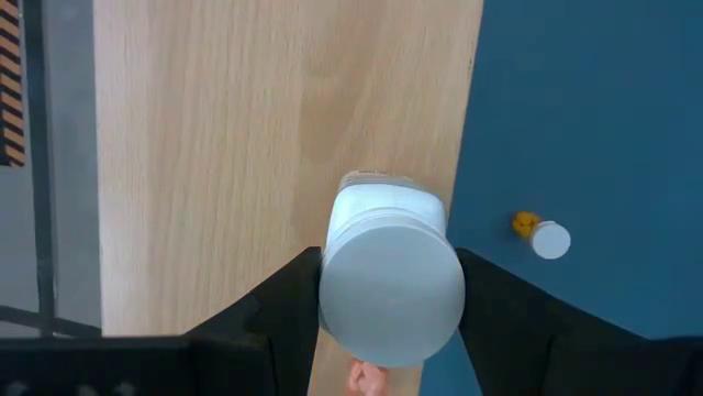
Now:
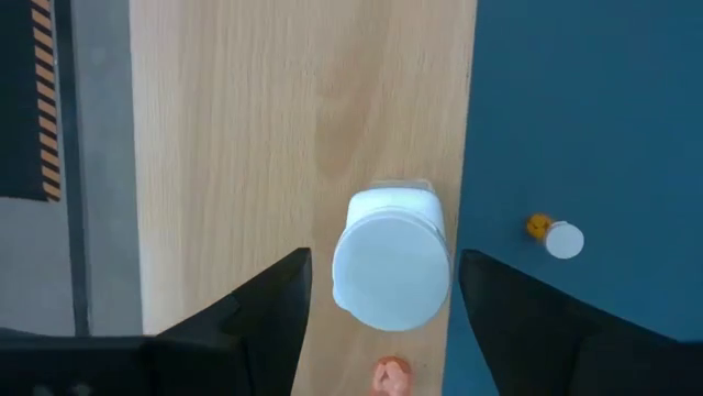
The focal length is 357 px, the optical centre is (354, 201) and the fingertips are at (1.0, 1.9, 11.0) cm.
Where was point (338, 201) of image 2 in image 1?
[322, 186]
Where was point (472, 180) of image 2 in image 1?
[462, 171]
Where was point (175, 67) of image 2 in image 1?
[144, 27]
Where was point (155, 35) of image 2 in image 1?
out of view
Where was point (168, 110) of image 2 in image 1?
[135, 75]
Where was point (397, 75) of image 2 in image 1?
[394, 54]
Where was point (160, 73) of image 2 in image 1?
[127, 32]
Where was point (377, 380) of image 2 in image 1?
[353, 379]
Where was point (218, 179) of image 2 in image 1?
[189, 156]
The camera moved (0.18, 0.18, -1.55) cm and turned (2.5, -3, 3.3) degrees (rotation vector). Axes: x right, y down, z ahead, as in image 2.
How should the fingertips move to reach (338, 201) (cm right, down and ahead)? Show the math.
In image 1: (322, 186)
Lens distortion: small
With the camera's turn undone = (322, 186) rotated by (-2.5, 3, -3.3) degrees = (340, 203)
Parallax in x = 340 - 338 = 2 px, too small to triangulate
Depth ≈ 20.1 cm
Right of the camera = (x - centre x) × depth / focal length = (338 - 354) × 20.1 / 357 = -0.9 cm
Down from the camera = (y - centre y) × depth / focal length = (201 - 201) × 20.1 / 357 = 0.0 cm
Offset = (right, down, depth) - fingertips = (-0.9, 0.0, 20.1) - (1.0, 1.9, 11.0) = (-1.9, -1.9, 9.1) cm
Between the fingers? no
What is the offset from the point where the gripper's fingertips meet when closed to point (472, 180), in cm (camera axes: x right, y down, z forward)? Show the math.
In image 1: (462, 171)
Lens distortion: small
With the camera's turn undone = (462, 171) rotated by (-2.5, 3, -3.3) degrees = (481, 179)
Parallax in x = 481 - 472 = 9 px, too small to triangulate
Depth ≈ 32.8 cm
Right of the camera = (x - centre x) × depth / focal length = (472 - 354) × 32.8 / 357 = 10.8 cm
Down from the camera = (y - centre y) × depth / focal length = (180 - 201) × 32.8 / 357 = -1.9 cm
Offset = (right, down, depth) - fingertips = (10.8, -1.9, 32.8) - (1.0, 1.9, 11.0) = (9.8, -3.8, 21.8) cm
Between the fingers? no
